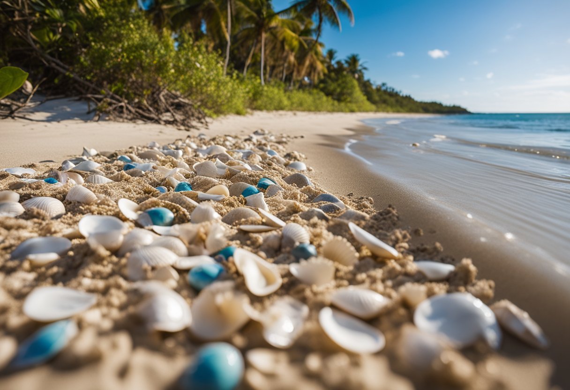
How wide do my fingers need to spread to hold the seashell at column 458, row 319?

I'd put it at 34 millimeters.

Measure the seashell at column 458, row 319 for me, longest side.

56 millimeters, roughly.

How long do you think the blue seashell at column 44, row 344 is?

My estimate is 41 millimeters.

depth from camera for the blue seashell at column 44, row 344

I'd say 193 millimeters.

